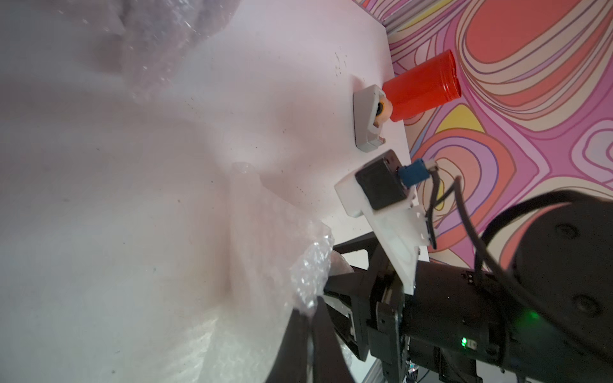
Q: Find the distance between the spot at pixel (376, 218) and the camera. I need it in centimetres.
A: 15.0 centimetres or so.
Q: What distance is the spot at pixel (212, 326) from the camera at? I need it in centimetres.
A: Depth: 20.4 centimetres.
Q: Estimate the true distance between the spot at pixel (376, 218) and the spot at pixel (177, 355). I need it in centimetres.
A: My estimate is 19.8 centimetres.
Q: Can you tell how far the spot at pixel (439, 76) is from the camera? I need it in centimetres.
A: The depth is 47.0 centimetres.
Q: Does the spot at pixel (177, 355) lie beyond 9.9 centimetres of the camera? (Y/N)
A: Y
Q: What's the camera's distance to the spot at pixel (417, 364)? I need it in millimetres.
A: Roughly 440 millimetres.
